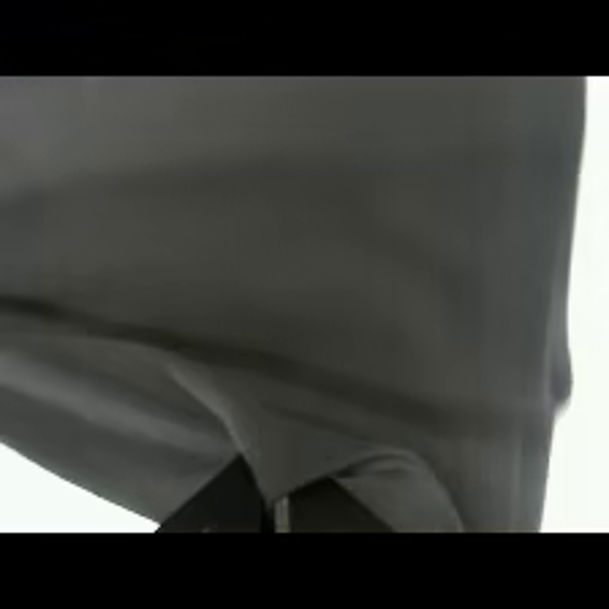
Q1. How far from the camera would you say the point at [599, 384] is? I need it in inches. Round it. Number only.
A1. 7

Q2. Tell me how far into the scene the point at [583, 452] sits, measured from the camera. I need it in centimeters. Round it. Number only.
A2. 19

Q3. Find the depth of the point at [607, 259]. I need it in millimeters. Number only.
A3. 168

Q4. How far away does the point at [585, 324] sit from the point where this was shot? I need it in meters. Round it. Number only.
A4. 0.18

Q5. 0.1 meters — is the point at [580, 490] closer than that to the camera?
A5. no

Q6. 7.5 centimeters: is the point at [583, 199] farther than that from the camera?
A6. yes

